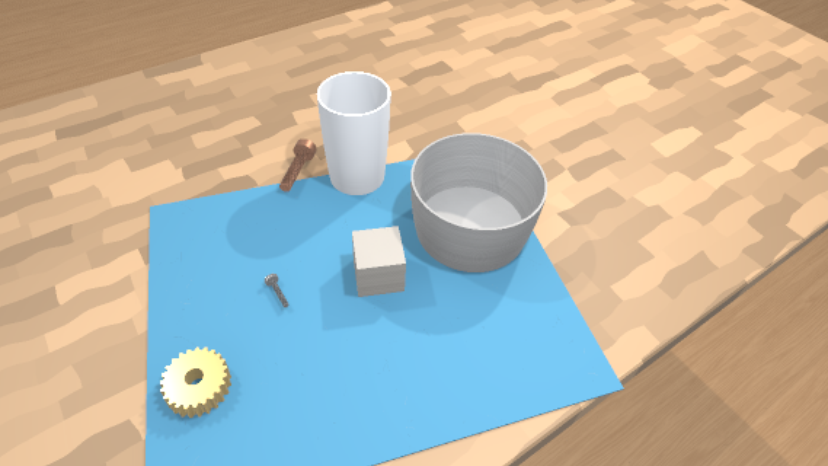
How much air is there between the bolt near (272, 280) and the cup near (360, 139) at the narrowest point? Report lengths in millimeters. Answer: 118mm
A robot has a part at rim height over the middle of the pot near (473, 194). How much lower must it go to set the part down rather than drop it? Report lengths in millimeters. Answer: 66mm
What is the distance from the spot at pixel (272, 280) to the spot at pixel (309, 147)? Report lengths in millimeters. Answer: 161mm
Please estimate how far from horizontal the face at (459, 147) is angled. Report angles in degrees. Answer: 87 degrees
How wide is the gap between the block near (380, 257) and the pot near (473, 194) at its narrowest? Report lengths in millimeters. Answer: 20mm
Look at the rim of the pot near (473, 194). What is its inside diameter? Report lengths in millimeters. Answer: 118mm
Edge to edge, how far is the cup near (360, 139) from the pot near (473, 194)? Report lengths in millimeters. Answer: 40mm
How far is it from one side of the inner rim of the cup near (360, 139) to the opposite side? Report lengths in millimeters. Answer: 63mm
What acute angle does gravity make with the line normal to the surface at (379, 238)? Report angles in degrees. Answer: 0 degrees
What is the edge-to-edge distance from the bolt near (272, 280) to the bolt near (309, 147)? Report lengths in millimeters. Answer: 101mm
